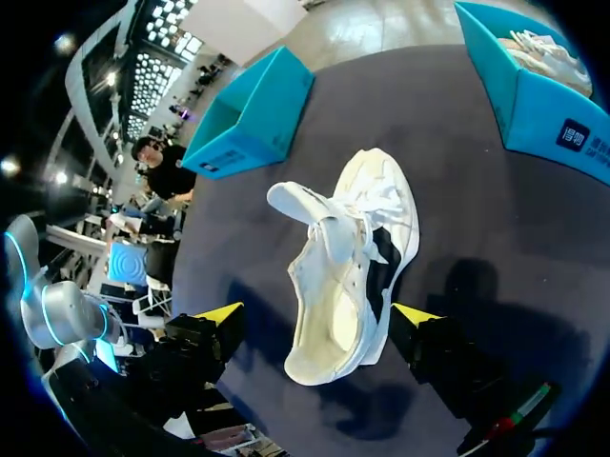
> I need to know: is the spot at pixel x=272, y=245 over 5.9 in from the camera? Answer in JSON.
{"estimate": true}
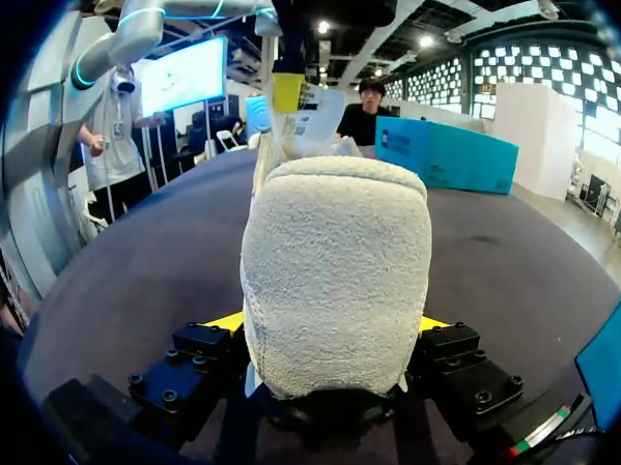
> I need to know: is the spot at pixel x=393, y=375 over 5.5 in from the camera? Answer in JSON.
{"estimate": false}
